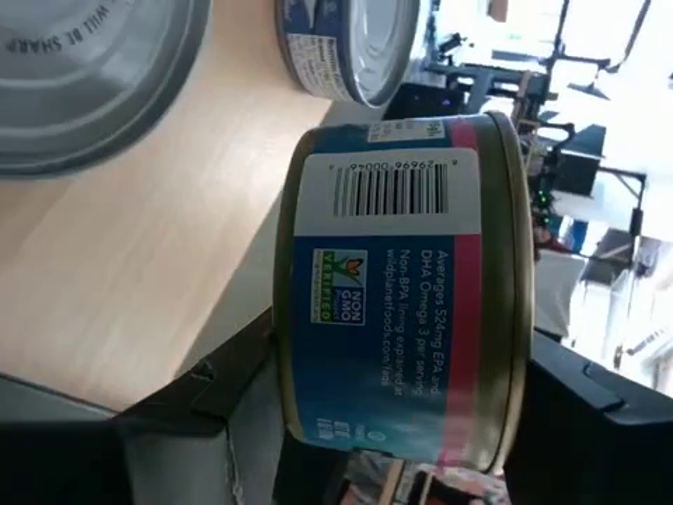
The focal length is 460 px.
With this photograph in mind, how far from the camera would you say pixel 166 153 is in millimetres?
148

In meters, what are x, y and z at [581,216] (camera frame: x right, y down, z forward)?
(2.000, -0.292, 3.666)

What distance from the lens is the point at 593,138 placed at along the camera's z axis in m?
3.389

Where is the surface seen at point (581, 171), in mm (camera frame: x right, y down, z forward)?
(1806, -594, 3306)

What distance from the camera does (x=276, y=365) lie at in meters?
0.083

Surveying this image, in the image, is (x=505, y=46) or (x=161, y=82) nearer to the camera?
(x=161, y=82)

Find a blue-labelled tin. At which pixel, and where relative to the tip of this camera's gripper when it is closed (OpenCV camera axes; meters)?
(405, 286), offset (-0.001, -0.012, -0.033)

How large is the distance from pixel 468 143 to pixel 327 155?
2.6cm

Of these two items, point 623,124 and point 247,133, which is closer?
point 247,133

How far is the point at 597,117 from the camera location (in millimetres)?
3627

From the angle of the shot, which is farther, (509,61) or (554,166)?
(509,61)

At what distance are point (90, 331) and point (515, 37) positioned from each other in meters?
4.284

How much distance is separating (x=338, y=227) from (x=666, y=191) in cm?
444.8

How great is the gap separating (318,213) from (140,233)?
0.088m

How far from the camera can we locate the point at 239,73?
0.172 metres

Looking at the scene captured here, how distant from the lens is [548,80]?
3454 mm

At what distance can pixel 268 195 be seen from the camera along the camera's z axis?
21.2cm

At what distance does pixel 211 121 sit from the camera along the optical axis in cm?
16.4
